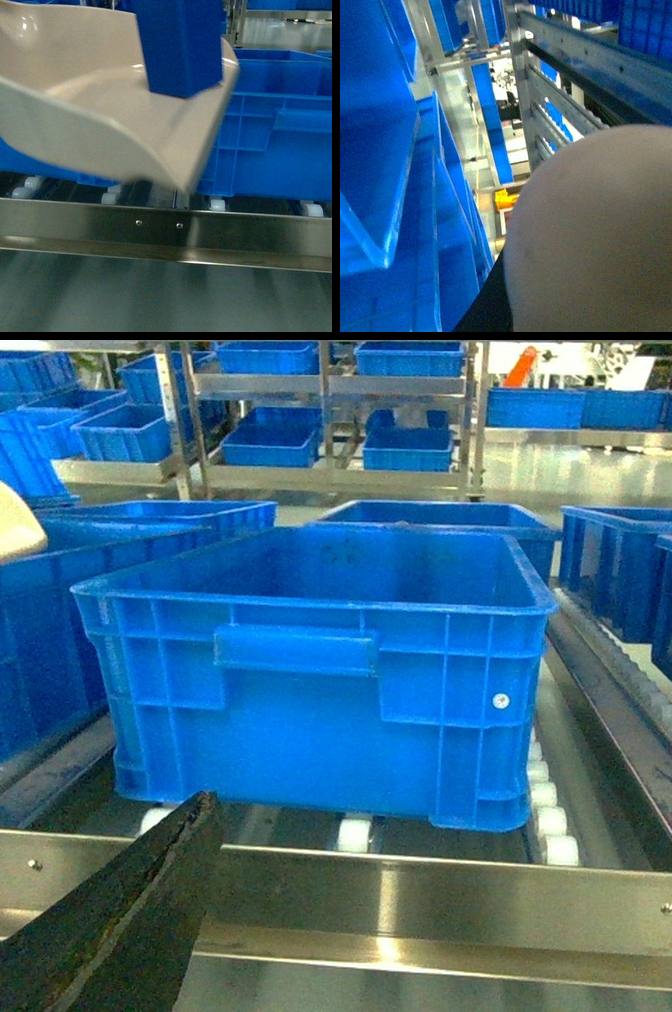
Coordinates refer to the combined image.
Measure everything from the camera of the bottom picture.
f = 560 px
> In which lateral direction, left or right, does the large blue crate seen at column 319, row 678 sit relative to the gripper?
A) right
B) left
B)
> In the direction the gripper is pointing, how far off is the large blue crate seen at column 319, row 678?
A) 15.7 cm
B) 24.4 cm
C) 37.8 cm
B)
